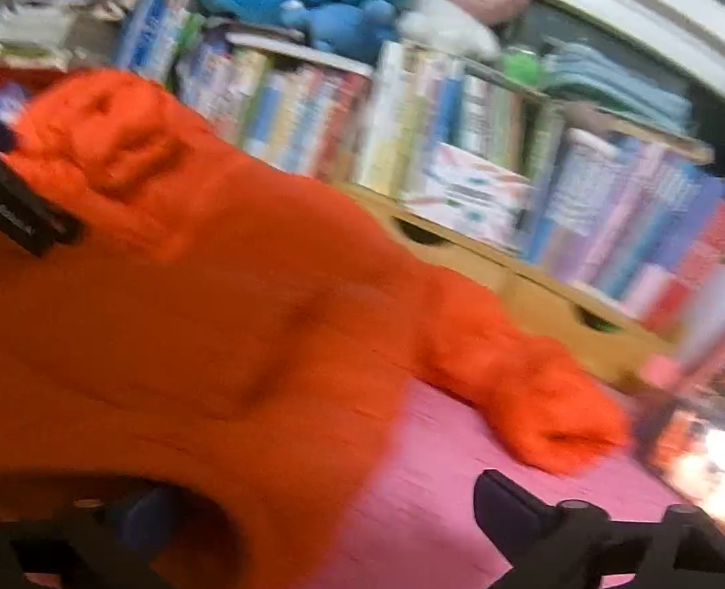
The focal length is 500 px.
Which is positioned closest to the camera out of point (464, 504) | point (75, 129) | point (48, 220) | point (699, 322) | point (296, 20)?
point (48, 220)

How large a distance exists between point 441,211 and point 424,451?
1.153 feet

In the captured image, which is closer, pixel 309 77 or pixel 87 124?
pixel 87 124

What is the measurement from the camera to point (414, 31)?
617 millimetres

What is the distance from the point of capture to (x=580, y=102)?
1.894 feet

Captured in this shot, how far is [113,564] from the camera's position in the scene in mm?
63

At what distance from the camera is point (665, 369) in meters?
0.46

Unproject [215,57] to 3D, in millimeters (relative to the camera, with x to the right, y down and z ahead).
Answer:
(-194, -331, 617)

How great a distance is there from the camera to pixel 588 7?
644 millimetres

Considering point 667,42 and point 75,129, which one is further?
point 667,42

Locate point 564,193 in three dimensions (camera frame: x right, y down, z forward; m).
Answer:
(0.249, -0.129, 0.578)

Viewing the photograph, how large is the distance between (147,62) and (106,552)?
70.0 cm

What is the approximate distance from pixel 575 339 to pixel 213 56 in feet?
1.97

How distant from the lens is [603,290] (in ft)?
1.99

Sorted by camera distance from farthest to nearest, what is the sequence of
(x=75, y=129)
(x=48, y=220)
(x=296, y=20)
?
1. (x=296, y=20)
2. (x=75, y=129)
3. (x=48, y=220)

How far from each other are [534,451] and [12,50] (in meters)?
0.81

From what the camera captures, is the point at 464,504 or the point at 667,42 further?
the point at 667,42

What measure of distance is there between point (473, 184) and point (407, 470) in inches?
15.44

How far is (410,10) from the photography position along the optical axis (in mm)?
622

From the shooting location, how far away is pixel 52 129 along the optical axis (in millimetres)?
325

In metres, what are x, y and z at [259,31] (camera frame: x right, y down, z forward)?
(-0.131, -0.359, 0.603)

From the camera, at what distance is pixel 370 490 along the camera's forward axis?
0.25m

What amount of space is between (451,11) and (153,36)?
41.1cm
